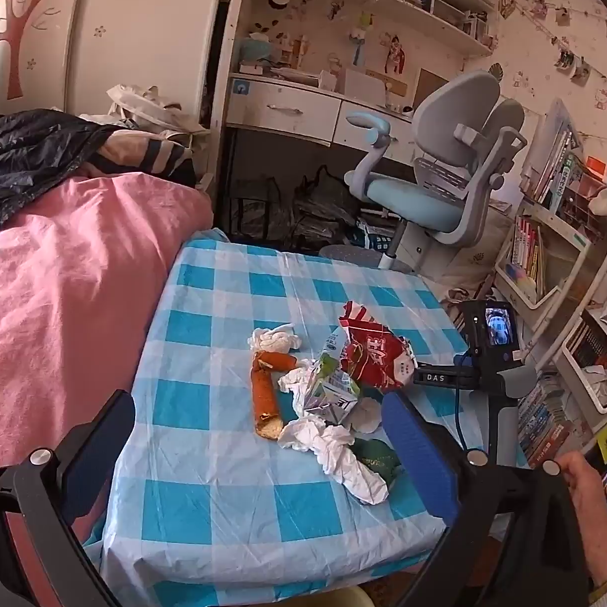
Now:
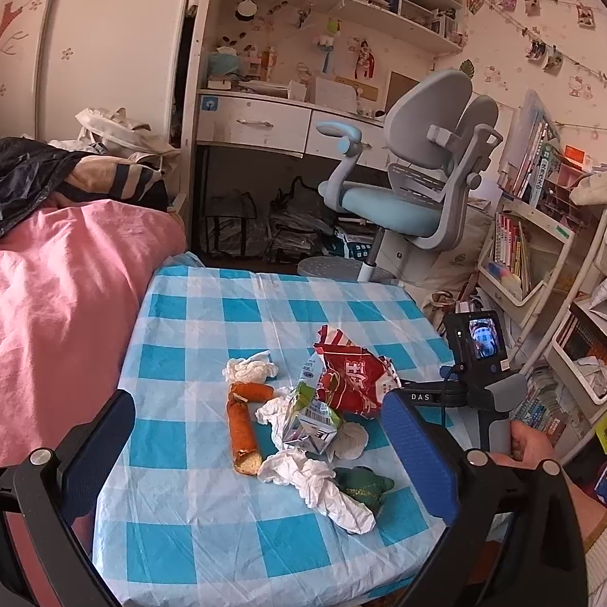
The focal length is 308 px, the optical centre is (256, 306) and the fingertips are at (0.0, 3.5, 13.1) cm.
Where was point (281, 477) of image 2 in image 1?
[301, 442]
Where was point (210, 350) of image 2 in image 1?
[236, 319]
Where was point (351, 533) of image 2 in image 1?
[364, 503]
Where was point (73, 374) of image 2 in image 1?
[101, 334]
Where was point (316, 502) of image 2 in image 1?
[333, 468]
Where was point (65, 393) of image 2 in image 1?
[92, 351]
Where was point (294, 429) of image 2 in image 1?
[316, 396]
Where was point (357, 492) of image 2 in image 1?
[372, 462]
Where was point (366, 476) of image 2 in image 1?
[381, 448]
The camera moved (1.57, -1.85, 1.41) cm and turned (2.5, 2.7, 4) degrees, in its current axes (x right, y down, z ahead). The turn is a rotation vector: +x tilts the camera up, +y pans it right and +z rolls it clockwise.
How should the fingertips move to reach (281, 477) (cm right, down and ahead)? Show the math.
In image 1: (301, 442)
Lens distortion: too large to triangulate
Depth ≈ 25.1 cm
Right of the camera ≈ 2.3 cm
Down from the camera ≈ 15.6 cm
From the fingertips = (right, down, depth) − fingertips = (2.3, 15.6, 25.1) − (0.0, 3.5, 13.1) = (2.3, 12.1, 12.0) cm
If I closed now, would that point be between the fingertips? no
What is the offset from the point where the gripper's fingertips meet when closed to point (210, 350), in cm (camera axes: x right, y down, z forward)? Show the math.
In image 1: (236, 319)
Lens distortion: small
Without the rotation = (236, 319) rotated by (-2.5, -2.7, -4) degrees = (223, 334)
Parallax in y = 334 − 350 = -16 px
Pixels from centre = 334 − 306 = 28 px
Depth = (focal length × move down − pixels from centre × move ahead) / parallax = (308 × (-1.85) − 28 × 1.41) / (-16) = (-569.8 − 39.48) / (-16) = -609.28 / (-16) = 38.1 cm
Right of the camera = (x − centre x) × depth / focal length = (210 − 256) × 38.1 / 308 = -5.7 cm
Down from the camera = (y − centre y) × depth / focal length = (350 − 306) × 38.1 / 308 = 5.4 cm
From the fingertips = (right, down, depth) − fingertips = (-5.7, 5.4, 38.1) − (0.0, 3.5, 13.1) = (-5.7, 1.9, 25.0) cm
If I closed now, would that point be between the fingertips? no
